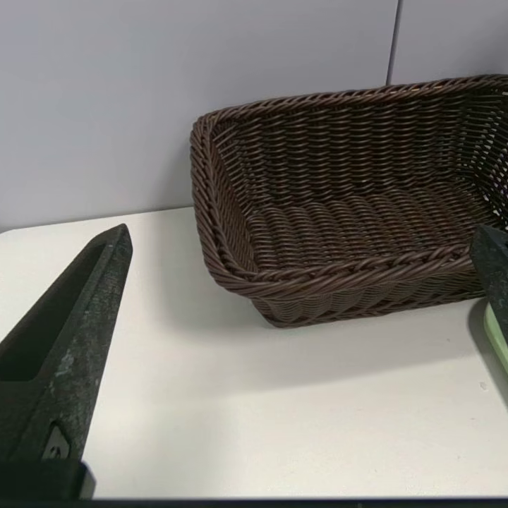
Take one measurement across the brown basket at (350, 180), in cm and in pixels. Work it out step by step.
Real size ≈ 18.9 cm
Edge pixels: (409, 85), (438, 303)
Size in the image = √((438 - 409)² + (303 - 85)²) = 220 px
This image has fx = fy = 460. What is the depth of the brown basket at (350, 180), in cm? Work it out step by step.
Distance from the camera = focal length × real size / size in the image = 460 × 18.9 / 220 = 39.5 cm
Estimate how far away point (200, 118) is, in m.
0.380
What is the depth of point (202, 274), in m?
0.403
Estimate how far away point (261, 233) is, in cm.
41.5
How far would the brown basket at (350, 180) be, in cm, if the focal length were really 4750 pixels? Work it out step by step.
Distance from the camera = focal length × real size / size in the image = 4750 × 18.9 / 220 = 408.1 cm
